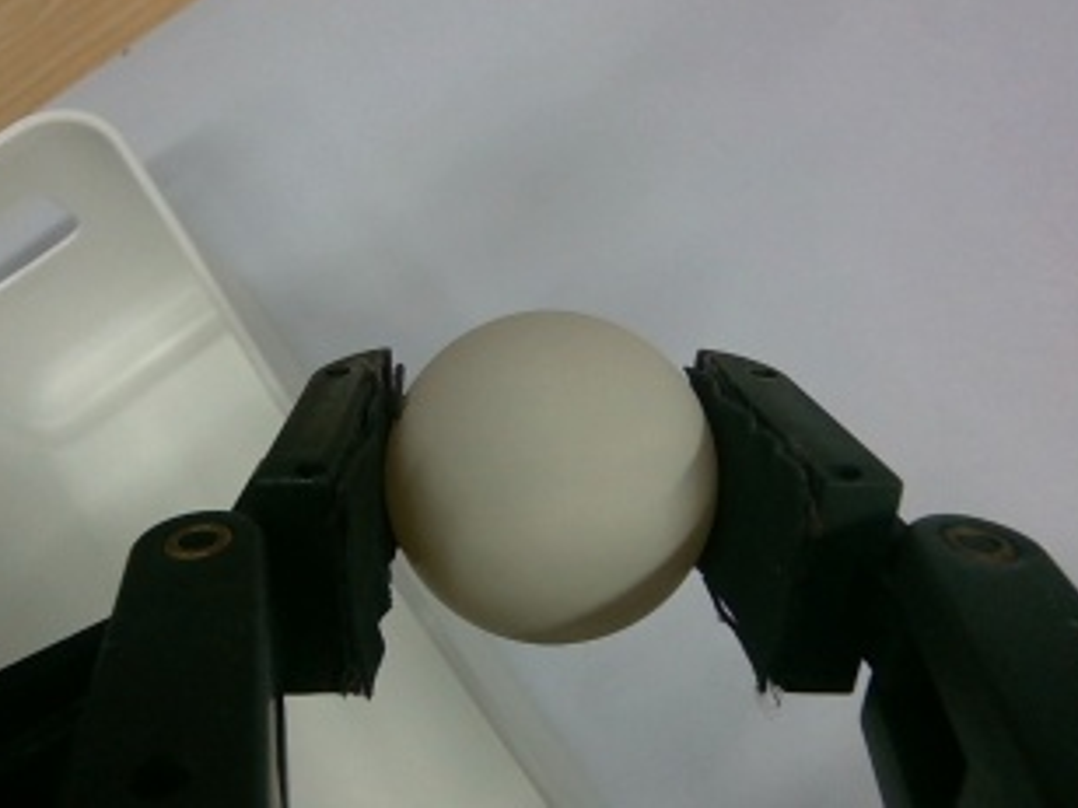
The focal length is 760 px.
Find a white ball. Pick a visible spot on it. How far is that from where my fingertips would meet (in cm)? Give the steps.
Where the fingertips would meet: at (537, 439), depth ~ 11.4 cm
White ball: at (551, 480), depth ~ 8.7 cm
Forward = object depth - fingertip depth = 8.7 - 11.4 = -2.7 cm
Right of the fingertips ~ -0.1 cm
Down from the fingertips ~ 0.3 cm
Distance = sqrt(forward**2 + right**2 + down**2) = sqrt((-2.7)**2 + (-0.1)**2 + 0.3**2) = 2.7 cm
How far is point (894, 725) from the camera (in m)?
0.068
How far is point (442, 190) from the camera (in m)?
0.278
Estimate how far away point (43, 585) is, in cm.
23.0
